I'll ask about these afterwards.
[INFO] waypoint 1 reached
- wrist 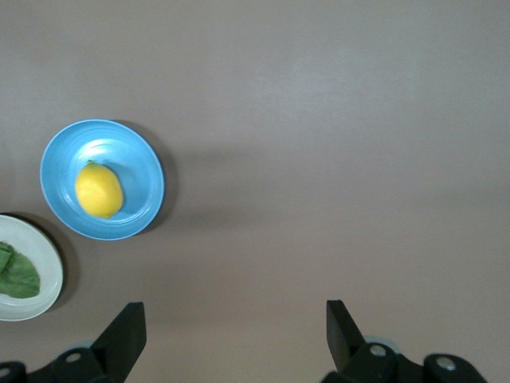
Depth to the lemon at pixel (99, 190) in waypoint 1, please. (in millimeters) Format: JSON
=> {"answer_mm": 458}
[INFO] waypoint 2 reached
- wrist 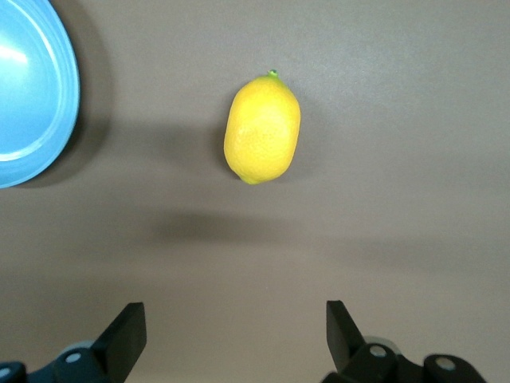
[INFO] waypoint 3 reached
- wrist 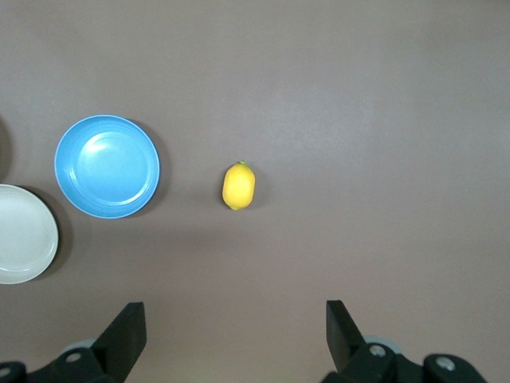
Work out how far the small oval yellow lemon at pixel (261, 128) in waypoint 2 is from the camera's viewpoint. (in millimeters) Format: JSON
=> {"answer_mm": 227}
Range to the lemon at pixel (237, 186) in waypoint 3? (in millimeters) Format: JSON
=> {"answer_mm": 561}
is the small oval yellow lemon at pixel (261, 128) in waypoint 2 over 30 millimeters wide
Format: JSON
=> {"answer": true}
